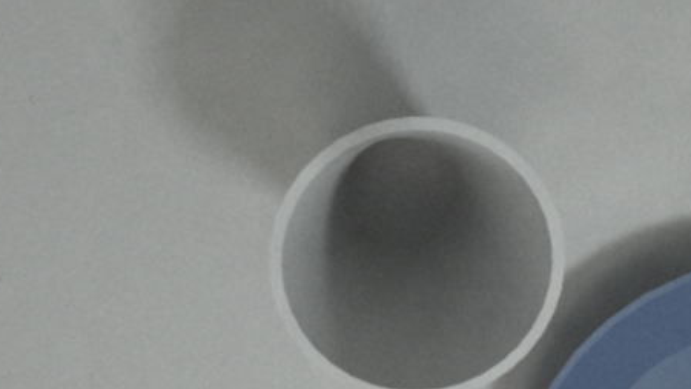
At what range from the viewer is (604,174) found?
9.77 inches

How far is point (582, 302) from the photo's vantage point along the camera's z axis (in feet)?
0.846

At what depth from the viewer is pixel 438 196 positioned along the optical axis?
0.248 metres

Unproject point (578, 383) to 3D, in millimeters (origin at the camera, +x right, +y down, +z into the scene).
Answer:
(90, 73, 244)

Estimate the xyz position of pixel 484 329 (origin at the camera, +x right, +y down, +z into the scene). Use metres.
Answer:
(0.038, 0.037, 0.174)

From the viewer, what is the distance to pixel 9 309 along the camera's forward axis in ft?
0.879

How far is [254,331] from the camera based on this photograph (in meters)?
0.266

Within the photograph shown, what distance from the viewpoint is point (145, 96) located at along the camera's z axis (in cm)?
25.0

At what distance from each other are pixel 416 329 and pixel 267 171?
9.5cm

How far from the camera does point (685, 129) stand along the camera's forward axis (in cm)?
24.4

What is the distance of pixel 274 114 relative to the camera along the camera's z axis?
249 millimetres

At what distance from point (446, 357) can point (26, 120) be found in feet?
0.610
